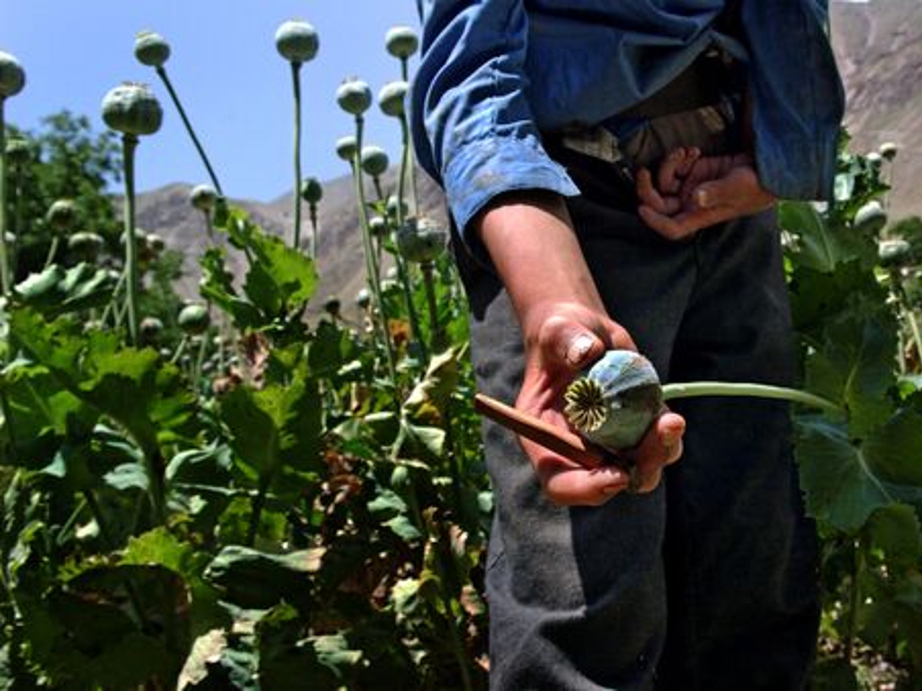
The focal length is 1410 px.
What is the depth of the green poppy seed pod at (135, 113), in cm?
205.3
